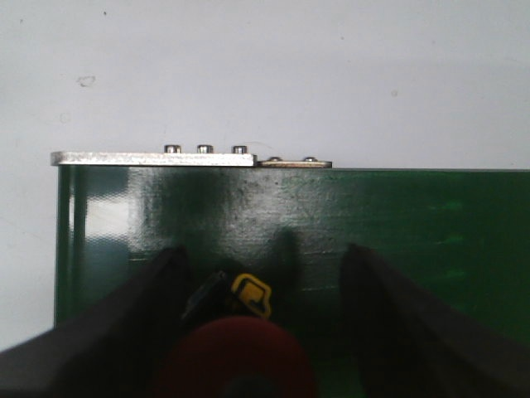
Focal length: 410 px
### Teleop here, how wide is the yellow clip so I can set the jaws (centimeters)? Roughly is fine.
Approximately 1 centimetre.

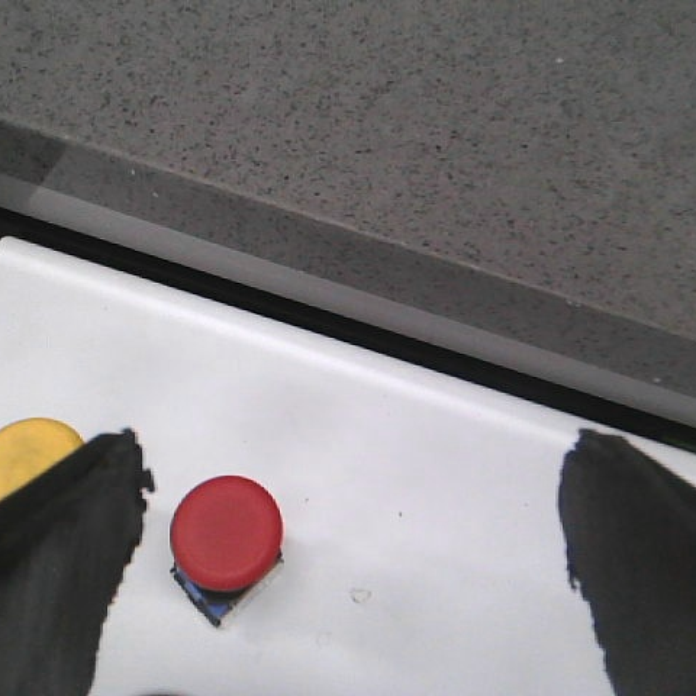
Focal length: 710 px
### Teleop here, how wide is the red button located at x=228, y=529 so I can set the jaws (centimeters)? Roughly is fine.
Approximately 4 centimetres.

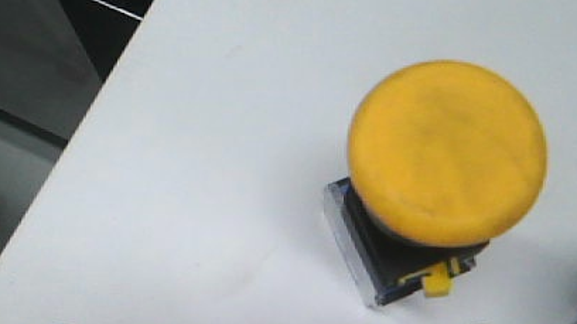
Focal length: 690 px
### Teleop here, how wide is the yellow button located at x=447, y=149 so I can set the jaws (centimeters)? Roughly is fine.
Approximately 4 centimetres.

